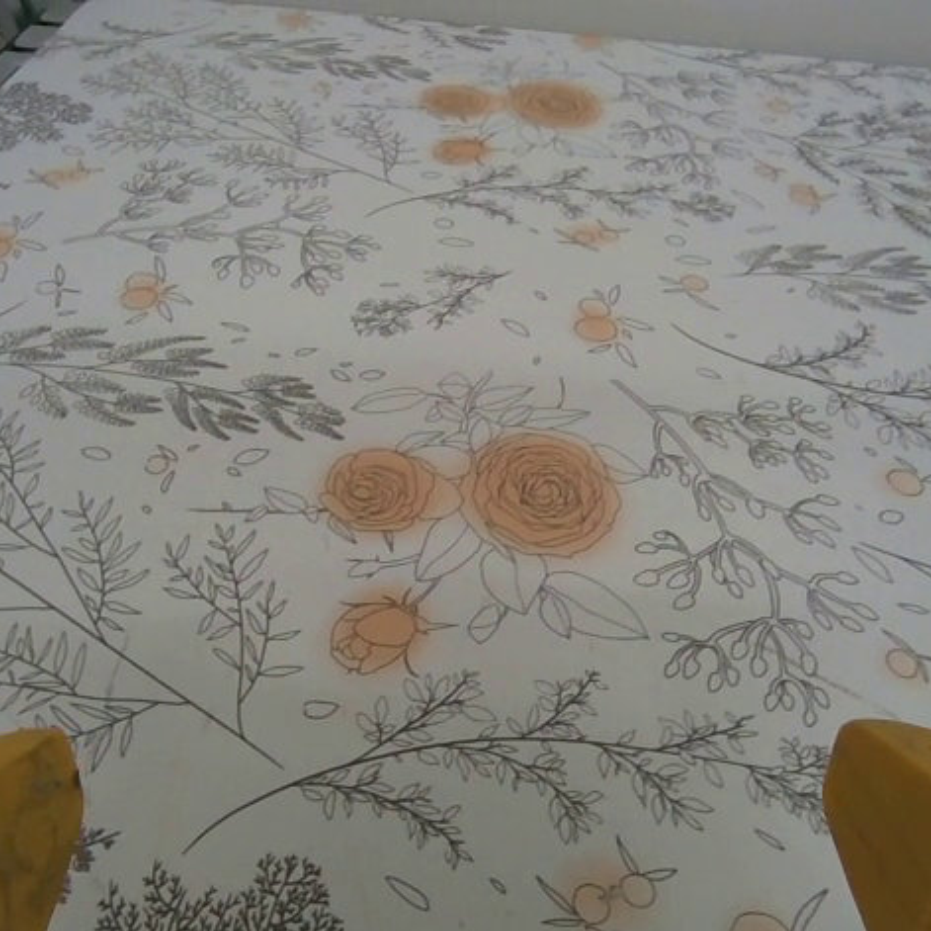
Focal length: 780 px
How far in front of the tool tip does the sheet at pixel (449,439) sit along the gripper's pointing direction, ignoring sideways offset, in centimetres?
12.3
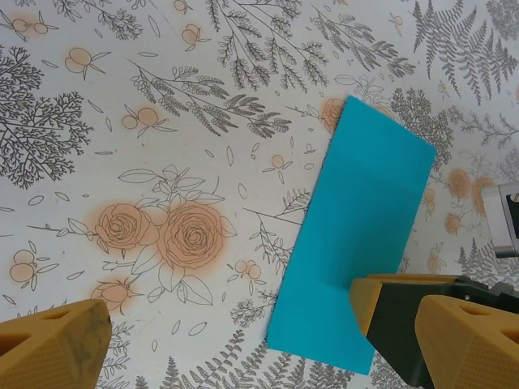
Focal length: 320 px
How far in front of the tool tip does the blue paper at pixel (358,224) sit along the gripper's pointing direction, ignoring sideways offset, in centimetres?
14.6
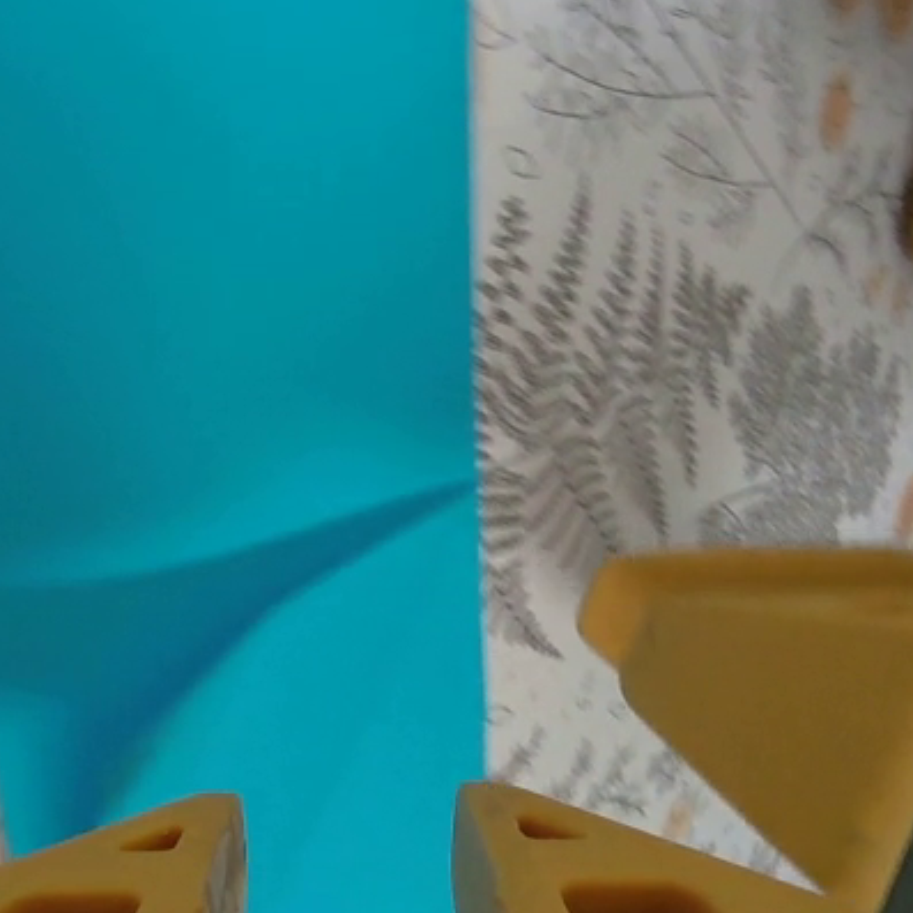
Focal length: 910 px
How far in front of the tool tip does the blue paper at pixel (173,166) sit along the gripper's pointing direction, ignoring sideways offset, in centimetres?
5.4
